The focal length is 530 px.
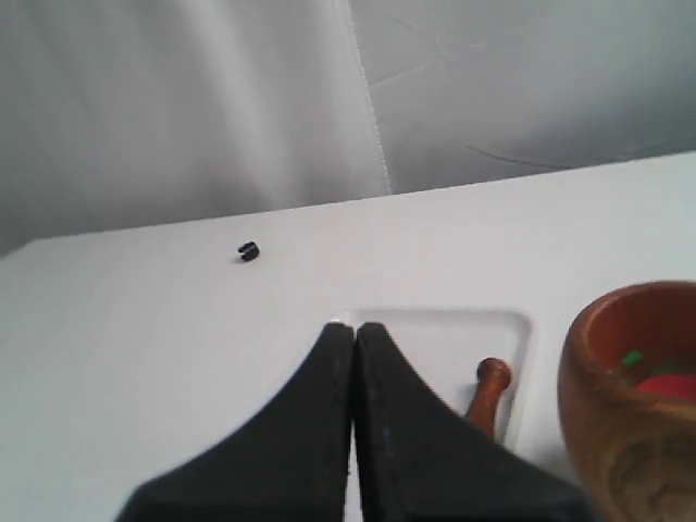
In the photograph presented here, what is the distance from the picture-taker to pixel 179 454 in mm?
423

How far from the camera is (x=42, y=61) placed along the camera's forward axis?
35.31 inches

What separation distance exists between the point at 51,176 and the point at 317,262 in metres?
0.663

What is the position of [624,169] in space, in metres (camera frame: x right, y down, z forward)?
(0.330, -0.083, 0.643)

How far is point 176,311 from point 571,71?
596 millimetres

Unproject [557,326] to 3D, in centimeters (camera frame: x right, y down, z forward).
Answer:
(16.8, 7.1, 43.1)

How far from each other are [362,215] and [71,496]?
47.4 centimetres

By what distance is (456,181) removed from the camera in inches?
33.34

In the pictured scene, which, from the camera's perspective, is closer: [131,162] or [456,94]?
[456,94]

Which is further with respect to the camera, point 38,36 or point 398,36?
point 38,36

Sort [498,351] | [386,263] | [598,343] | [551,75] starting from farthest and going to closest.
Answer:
[551,75] → [386,263] → [498,351] → [598,343]

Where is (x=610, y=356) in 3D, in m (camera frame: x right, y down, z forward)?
(0.132, 0.059, 0.270)

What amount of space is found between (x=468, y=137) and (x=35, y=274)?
2.537 feet

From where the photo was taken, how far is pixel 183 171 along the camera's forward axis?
949 millimetres

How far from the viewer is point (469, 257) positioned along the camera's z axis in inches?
22.32

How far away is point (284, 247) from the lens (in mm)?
734

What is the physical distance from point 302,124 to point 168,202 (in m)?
0.325

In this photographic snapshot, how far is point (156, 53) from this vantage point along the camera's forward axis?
83.4 cm

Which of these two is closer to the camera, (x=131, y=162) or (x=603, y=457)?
(x=603, y=457)

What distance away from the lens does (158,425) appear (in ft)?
1.520

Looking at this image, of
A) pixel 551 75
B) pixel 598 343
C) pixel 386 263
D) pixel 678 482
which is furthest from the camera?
pixel 551 75

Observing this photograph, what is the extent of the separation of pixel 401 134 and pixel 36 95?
0.639 meters

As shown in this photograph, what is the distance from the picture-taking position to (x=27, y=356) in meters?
0.662
